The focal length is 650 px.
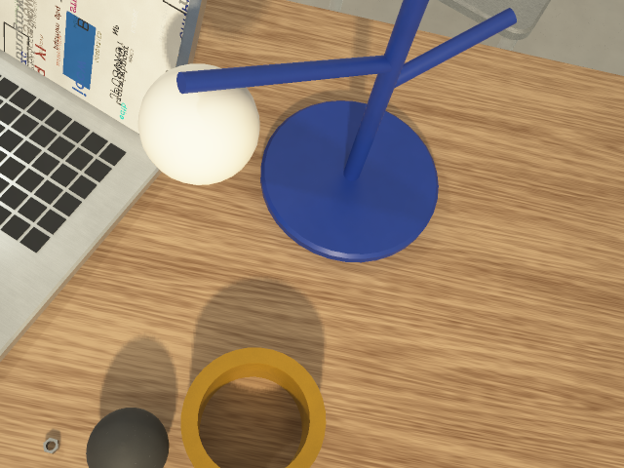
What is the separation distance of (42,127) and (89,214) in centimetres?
9.3

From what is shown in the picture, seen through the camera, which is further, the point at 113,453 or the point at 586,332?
the point at 586,332

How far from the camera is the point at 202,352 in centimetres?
49.9

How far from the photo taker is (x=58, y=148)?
540 millimetres

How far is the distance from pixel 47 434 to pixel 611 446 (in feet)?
1.410

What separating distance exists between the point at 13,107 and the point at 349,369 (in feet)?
1.175

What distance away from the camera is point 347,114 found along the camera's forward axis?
590mm

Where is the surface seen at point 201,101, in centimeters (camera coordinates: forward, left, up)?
(35.7, 6.1, 7.3)

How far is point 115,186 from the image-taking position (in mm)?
534

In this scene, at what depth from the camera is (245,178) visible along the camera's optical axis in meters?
0.565

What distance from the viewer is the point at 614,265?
57.7cm

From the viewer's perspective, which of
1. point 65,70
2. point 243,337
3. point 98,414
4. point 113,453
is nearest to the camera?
point 113,453

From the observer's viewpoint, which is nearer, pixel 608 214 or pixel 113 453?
pixel 113 453

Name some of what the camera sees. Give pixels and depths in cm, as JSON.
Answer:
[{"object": "ball", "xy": [128, 441], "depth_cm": 41.6}]

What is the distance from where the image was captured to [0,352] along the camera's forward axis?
0.470 meters

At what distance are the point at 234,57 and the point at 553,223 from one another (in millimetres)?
335

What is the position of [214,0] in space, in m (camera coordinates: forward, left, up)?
(0.642, 0.097, 0.232)

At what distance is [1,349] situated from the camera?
1.543ft
